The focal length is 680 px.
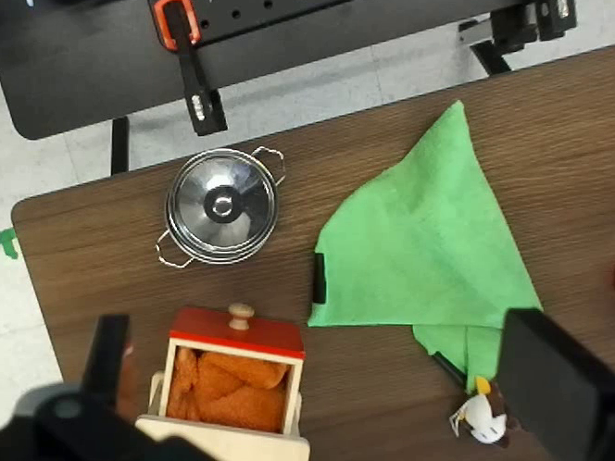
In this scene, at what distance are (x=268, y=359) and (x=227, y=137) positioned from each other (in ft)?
2.780

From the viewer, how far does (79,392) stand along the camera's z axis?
4.39 inches

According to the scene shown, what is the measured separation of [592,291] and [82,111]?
19.15 inches

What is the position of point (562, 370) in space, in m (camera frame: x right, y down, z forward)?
(0.050, 0.028, 0.143)

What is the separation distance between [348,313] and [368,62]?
79.5 cm

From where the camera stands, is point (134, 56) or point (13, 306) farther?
point (13, 306)

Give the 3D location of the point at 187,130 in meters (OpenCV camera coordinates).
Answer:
(-0.247, -0.207, 1.385)

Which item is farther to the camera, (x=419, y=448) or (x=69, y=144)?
(x=69, y=144)

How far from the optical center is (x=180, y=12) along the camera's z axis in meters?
0.572

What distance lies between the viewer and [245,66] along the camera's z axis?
23.44 inches

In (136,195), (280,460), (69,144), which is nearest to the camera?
(280,460)

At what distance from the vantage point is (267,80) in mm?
1340

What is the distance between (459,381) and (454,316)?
0.071 meters

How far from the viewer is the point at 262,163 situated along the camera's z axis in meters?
0.587

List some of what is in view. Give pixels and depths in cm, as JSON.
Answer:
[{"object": "green cloth", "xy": [426, 243], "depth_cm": 61.1}, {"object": "small bird toy", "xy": [481, 417], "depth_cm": 62.1}, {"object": "lidded metal pot", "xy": [221, 206], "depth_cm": 61.5}]

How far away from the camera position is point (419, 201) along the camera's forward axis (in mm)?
599

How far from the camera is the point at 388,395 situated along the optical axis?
67.4 cm

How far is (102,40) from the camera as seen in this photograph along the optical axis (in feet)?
1.913
